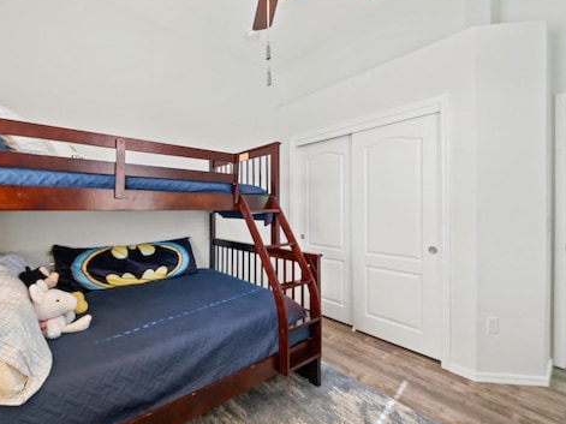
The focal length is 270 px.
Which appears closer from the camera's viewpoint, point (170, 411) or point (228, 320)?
point (170, 411)

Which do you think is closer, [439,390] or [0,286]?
[0,286]

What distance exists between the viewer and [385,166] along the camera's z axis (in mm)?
2637

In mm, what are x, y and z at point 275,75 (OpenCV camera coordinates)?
(-142, -1864, 3631)

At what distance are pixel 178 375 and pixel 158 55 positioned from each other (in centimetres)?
282

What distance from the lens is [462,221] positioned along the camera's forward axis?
2.24 m

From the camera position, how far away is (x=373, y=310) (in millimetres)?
2724

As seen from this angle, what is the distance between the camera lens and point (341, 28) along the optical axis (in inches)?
110

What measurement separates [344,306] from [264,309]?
1.54 m

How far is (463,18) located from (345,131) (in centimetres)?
121

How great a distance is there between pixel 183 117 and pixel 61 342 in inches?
90.9

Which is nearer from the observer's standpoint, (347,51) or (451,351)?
(451,351)

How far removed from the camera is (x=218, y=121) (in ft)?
10.1

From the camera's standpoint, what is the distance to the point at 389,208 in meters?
2.62

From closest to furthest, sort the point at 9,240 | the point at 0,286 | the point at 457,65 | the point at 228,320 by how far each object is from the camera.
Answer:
1. the point at 0,286
2. the point at 228,320
3. the point at 9,240
4. the point at 457,65

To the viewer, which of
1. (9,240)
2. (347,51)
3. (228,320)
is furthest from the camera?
(347,51)

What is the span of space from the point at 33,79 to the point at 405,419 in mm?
3489

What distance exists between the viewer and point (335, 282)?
3.02 meters

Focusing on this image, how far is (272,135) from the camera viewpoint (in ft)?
11.9

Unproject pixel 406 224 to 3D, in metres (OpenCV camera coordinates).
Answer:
(1.05, 0.10, 2.53)

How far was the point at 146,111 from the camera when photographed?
247 centimetres

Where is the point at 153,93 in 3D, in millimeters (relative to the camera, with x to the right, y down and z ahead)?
(-1324, -1196, 2518)

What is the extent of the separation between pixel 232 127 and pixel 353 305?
2.43m
